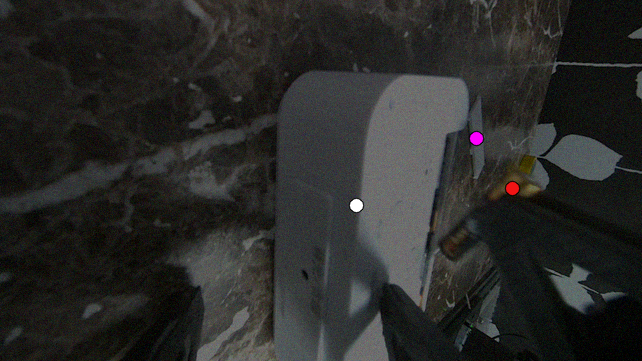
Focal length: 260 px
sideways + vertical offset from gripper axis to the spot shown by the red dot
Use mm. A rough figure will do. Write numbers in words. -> right eighty-three millimetres, up thirty-three millimetres
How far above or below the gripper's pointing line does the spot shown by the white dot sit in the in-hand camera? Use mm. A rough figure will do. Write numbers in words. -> up forty millimetres
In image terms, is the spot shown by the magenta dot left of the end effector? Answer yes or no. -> no
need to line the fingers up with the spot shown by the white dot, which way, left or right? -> right
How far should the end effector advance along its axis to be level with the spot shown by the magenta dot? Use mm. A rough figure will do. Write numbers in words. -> one hundred eighty-four millimetres
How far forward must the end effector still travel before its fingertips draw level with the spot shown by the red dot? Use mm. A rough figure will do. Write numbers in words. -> seventeen millimetres
